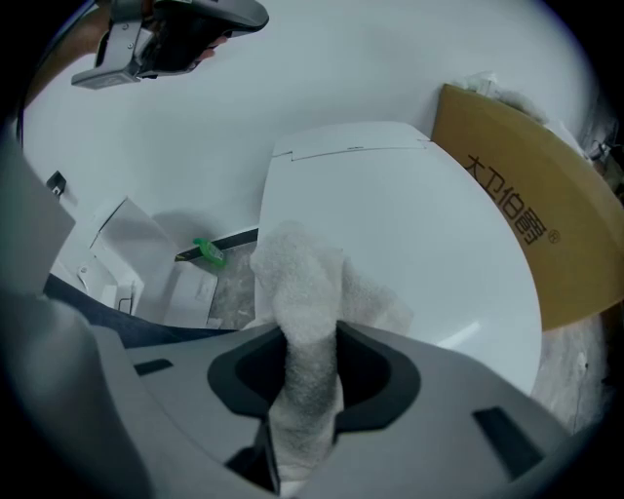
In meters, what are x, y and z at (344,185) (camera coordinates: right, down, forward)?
(0.046, -0.098, 0.212)

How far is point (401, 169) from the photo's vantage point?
0.703 feet

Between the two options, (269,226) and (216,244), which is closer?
(269,226)

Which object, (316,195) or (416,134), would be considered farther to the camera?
(416,134)

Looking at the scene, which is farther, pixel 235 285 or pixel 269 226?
pixel 235 285

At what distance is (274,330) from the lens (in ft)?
0.28

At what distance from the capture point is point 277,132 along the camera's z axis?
0.42 metres

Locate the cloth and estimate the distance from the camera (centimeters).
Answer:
[297, 283], 10.3 centimeters

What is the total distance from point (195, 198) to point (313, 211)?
695 millimetres

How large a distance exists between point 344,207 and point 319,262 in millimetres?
112

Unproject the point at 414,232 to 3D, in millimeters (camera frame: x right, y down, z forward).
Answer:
(120, -20, 155)

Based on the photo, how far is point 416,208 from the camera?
171mm

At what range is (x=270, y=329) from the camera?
0.276 ft

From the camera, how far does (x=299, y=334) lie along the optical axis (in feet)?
0.29

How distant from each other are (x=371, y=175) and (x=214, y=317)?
0.89 metres

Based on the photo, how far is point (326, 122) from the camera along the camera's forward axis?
415mm

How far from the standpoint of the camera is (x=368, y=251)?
155 mm

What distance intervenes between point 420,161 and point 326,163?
18.4 cm
